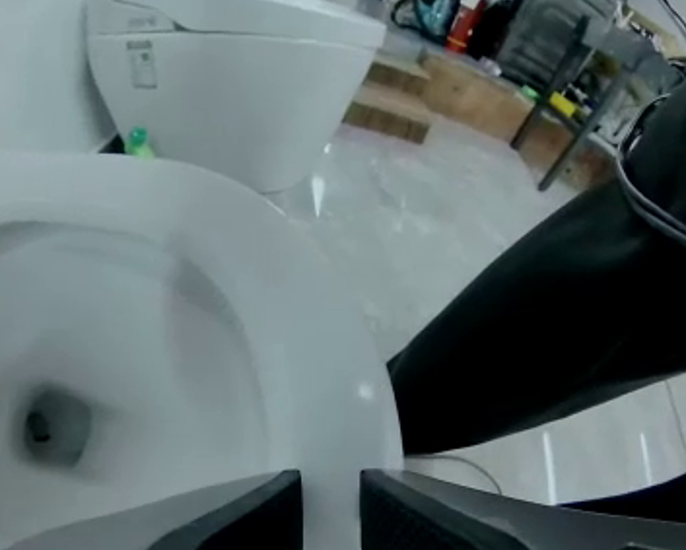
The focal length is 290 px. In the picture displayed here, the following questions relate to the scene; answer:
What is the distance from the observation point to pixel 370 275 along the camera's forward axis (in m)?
0.702

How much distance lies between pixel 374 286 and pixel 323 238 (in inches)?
7.02

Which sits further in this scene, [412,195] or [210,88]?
[412,195]

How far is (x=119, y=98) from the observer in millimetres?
522

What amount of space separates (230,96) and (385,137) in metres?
0.779

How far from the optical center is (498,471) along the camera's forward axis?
48.0 cm

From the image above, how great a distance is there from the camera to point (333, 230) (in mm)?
762

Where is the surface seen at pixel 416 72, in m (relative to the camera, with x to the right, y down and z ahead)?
(0.355, -0.975, 1.295)

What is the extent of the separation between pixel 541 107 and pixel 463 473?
5.974ft

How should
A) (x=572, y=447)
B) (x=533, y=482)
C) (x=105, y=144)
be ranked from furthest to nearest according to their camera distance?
(x=105, y=144), (x=572, y=447), (x=533, y=482)

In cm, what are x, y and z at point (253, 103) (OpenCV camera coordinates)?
(-17.8, -36.1, 56.9)

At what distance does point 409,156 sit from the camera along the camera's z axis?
3.704 feet

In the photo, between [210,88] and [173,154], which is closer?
[210,88]

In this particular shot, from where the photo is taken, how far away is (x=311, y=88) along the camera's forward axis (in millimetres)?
576

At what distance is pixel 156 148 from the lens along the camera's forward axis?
61.6 centimetres

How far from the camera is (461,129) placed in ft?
4.940

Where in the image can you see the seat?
(278, 317)

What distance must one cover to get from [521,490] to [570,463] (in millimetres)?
190
